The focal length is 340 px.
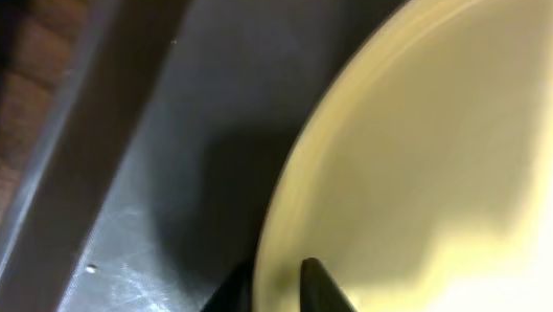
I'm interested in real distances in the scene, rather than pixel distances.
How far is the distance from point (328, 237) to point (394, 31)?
58mm

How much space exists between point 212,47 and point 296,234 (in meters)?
0.054

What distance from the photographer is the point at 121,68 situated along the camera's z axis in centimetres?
8.3

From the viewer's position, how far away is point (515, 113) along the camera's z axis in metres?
0.095

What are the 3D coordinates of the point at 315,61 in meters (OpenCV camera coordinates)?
(0.010, -0.025, 0.090)

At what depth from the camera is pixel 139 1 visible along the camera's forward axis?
0.082 metres

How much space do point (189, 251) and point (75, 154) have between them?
39 millimetres

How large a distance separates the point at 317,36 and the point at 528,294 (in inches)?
3.97

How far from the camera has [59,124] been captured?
84mm

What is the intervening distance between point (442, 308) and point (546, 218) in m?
0.041

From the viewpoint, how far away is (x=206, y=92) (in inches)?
3.47

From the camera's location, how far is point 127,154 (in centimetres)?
8.8

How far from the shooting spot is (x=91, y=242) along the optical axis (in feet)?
0.300

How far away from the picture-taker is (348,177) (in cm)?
9.3

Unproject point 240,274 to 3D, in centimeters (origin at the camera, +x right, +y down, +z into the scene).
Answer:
(-0.9, 3.1, 8.9)

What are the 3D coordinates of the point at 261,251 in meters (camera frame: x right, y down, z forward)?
(-0.004, 0.026, 0.093)

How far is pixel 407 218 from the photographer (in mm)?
97

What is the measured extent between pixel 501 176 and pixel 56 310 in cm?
13.2
